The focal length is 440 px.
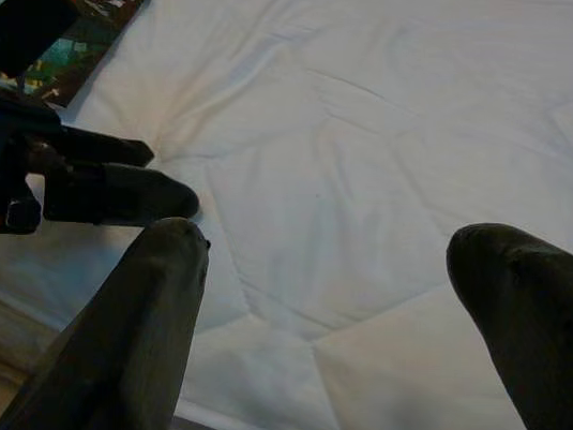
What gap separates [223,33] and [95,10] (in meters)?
0.103

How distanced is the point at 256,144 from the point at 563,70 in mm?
245

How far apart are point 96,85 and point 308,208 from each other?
0.185 meters

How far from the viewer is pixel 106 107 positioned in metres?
0.301

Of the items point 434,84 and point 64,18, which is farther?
point 434,84

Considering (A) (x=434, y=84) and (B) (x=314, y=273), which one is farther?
(A) (x=434, y=84)

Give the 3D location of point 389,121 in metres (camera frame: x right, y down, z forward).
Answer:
(0.068, -0.062, 0.285)

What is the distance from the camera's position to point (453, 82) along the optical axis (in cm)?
31.0

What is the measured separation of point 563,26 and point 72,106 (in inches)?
15.82

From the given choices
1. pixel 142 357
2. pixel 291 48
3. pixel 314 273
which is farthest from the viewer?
pixel 291 48

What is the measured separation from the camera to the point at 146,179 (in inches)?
8.64

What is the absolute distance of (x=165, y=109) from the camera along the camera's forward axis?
0.298 metres

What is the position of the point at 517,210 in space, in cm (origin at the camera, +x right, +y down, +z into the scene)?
(13.2, -0.2, 24.3)

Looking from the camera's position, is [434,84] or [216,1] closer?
[434,84]

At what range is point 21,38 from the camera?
0.196 meters

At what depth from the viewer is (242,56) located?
32.9cm

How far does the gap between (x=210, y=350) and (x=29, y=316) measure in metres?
0.122

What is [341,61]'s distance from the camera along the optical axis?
0.324 m

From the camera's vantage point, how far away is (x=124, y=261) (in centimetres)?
7.8

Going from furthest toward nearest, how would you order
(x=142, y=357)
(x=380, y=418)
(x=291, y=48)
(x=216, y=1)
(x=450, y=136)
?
(x=216, y=1) > (x=291, y=48) > (x=450, y=136) > (x=380, y=418) > (x=142, y=357)

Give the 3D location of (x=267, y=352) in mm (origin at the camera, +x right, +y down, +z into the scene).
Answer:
(-10, 72, 229)

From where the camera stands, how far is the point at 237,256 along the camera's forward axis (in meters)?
0.243
